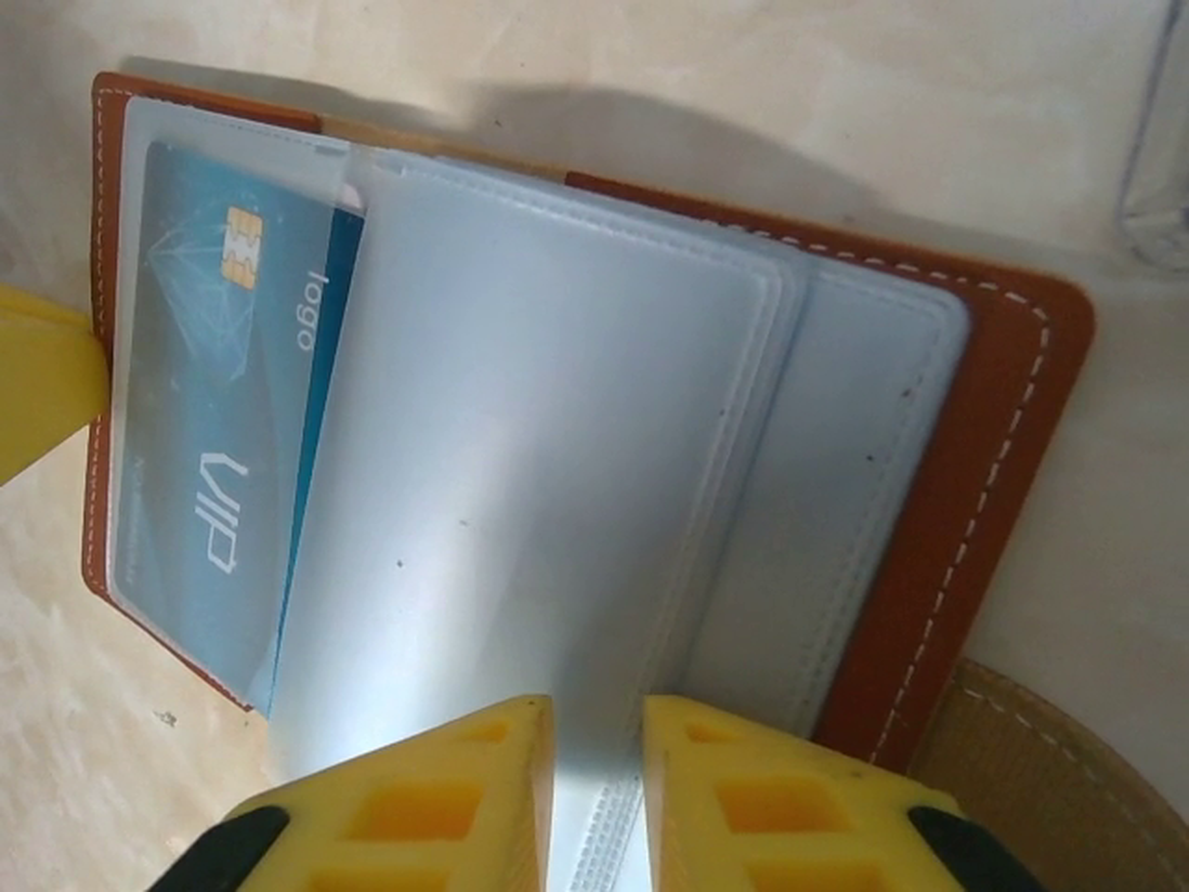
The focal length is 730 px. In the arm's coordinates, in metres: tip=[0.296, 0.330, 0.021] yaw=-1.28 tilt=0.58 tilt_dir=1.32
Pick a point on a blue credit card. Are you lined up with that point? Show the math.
Blue credit card: at (246, 268)
Spot straight below the gripper: (599, 730)
Gap right in the picture ≈ -0.058 m
Gap up in the picture ≈ 0.060 m
Picture right, in the arm's axes = (cos(yaw), sin(yaw)) = (cos(-1.28), sin(-1.28)) = (0.287, -0.958)
Picture up, in the arm's axes = (-sin(yaw), cos(yaw)) = (0.958, 0.287)
Move = gap right * picture right + gap up * picture up = -0.058 * (0.287, -0.958) + 0.060 * (0.958, 0.287) = (0.041, 0.073) m
New position = tip + move = (0.296, 0.330) + (0.041, 0.073) = (0.337, 0.403) m
Distance to move = sqrt(0.041^2 + 0.073^2) = 0.084 m
Lined up (within 0.02 m)? 0.084 >= 0.02, so no
